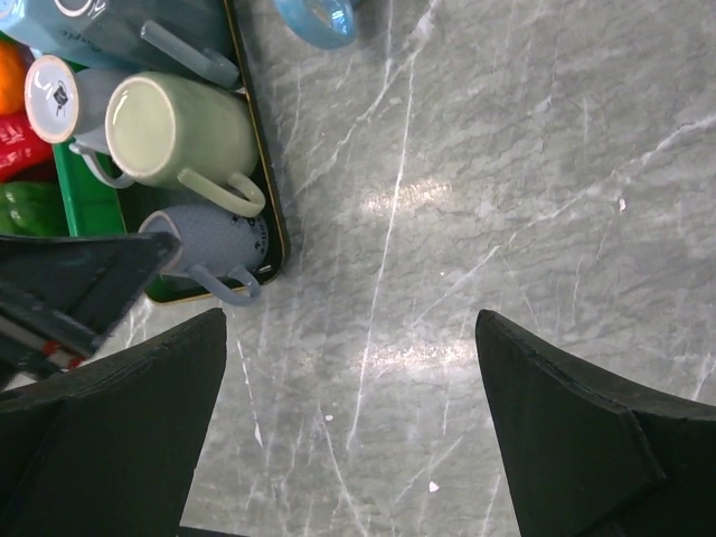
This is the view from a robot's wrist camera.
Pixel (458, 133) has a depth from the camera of 32.0 cm.
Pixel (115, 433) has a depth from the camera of 8.5 cm.
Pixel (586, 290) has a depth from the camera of 30.1 cm.
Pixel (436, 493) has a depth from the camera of 36.8 cm.
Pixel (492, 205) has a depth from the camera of 31.7 cm.
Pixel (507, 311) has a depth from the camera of 32.4 cm.
